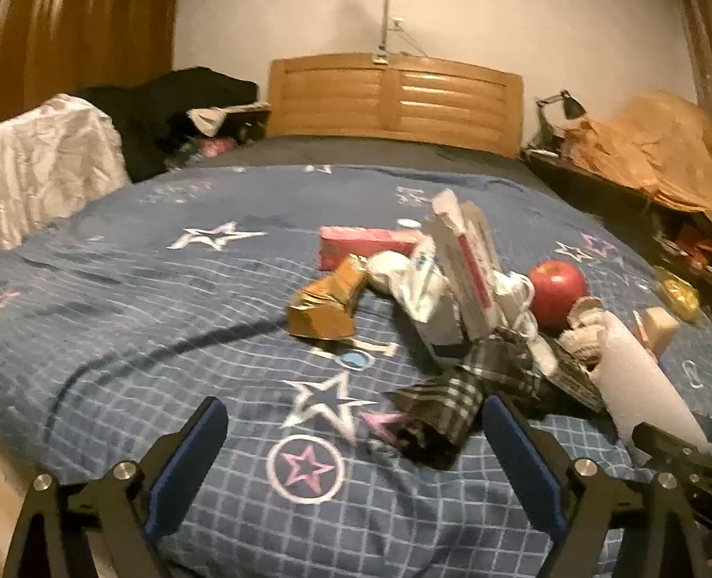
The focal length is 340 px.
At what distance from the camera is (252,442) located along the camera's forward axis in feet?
0.56

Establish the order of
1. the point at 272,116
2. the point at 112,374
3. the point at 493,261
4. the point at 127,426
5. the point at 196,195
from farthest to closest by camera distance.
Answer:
the point at 272,116, the point at 196,195, the point at 493,261, the point at 112,374, the point at 127,426

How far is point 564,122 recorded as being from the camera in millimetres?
1518

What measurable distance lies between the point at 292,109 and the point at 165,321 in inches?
76.72

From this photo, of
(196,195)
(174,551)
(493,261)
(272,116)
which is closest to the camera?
(174,551)

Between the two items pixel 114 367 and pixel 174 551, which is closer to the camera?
pixel 174 551

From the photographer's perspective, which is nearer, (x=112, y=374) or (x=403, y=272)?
(x=112, y=374)

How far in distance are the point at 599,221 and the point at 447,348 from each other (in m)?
1.41

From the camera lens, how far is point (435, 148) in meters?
1.61

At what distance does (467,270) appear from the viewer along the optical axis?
23.6cm

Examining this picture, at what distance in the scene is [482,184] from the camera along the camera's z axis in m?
0.85

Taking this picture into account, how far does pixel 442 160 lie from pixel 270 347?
1.30m

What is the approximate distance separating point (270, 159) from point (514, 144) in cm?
136.7

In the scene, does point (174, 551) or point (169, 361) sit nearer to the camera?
point (174, 551)

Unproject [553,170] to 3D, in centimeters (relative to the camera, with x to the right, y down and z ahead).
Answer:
(87.7, -54.5, 123.7)

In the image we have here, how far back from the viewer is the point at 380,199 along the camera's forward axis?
684 millimetres

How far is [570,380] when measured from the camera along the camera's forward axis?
18.4 centimetres

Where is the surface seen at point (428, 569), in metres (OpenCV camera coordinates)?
(0.035, 0.135, 0.116)

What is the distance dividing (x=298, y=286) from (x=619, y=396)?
0.30m

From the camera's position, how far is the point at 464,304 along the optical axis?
247mm

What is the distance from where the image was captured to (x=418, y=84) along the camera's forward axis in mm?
1638

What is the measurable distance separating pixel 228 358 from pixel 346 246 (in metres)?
0.19

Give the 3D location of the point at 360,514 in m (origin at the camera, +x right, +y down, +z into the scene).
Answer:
(0.002, 0.112, 0.138)
